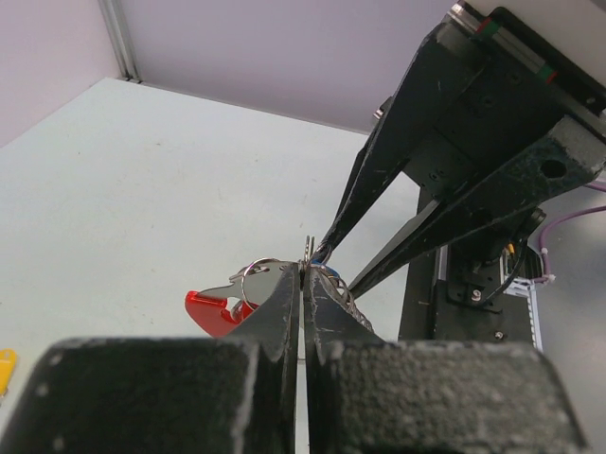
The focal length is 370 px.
So how far is the red tag at x=213, y=310 from pixel x=170, y=353? Roughly is fine. Write numbers in words. Sixteen centimetres
